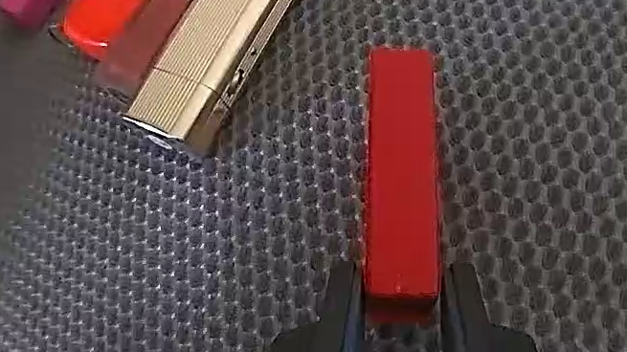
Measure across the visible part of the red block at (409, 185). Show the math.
Real span ≈ 1.4 cm
Edges: (366, 185), (437, 185)
Apparent span = 437 - 366 = 71 px
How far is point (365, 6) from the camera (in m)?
0.20
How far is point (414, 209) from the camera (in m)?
0.11
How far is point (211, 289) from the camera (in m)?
0.17
